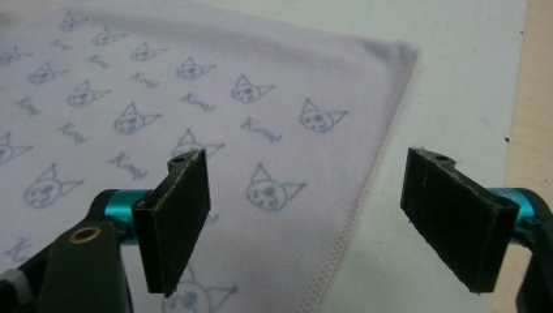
Distance of point (180, 144) relative to point (197, 300)?
(A) 14.3 centimetres
(B) 3.7 centimetres
(C) 5.9 centimetres
(D) 9.1 centimetres
D
Camera distance of point (164, 78)?
(A) 21.6 centimetres
(B) 40.3 centimetres
A
Next, the distance between point (504, 78) and point (240, 114).
(A) 29.9 centimetres
(B) 18.3 centimetres
B
Which is closer to where the photo was taken from, point (240, 114) or point (138, 221)?
(A) point (138, 221)
(B) point (240, 114)
A
Which is the more distant of point (504, 78) and point (197, 300)?
(A) point (504, 78)
(B) point (197, 300)
A
Which is at less depth: point (350, 238) or point (180, 144)?
(A) point (180, 144)
(B) point (350, 238)
B
